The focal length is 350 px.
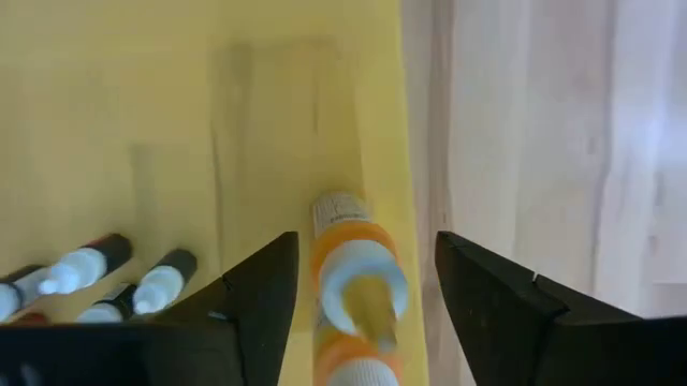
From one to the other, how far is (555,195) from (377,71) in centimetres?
13.1

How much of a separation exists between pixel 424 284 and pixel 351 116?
0.110 m

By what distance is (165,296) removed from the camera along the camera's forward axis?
159mm

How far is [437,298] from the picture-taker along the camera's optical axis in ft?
0.706

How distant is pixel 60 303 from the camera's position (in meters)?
0.195

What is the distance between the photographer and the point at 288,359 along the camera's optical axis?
213 millimetres

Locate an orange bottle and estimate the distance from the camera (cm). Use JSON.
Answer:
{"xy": [354, 281], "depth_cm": 10.5}

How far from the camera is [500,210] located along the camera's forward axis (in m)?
0.209

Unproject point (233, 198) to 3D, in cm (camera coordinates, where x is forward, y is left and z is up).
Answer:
(19.5, 6.1, -0.3)

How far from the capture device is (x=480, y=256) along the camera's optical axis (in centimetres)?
8.7

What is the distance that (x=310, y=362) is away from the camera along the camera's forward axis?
0.214m

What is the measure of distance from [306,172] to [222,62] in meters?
0.072

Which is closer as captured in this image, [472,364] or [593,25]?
[472,364]

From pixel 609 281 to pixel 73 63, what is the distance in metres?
0.337

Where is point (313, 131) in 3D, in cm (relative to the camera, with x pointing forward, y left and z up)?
(19.3, 1.6, 3.4)

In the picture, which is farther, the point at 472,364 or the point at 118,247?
the point at 118,247

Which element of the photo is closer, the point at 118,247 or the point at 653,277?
the point at 118,247

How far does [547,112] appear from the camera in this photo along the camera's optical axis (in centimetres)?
20.3
